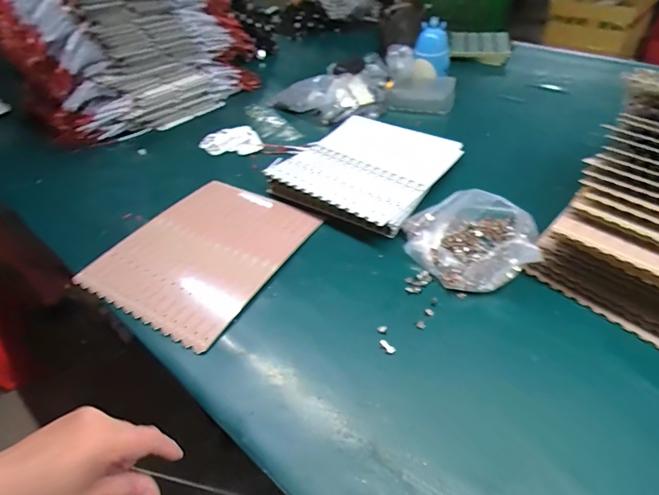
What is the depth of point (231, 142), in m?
0.809
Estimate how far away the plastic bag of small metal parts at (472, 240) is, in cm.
52.4
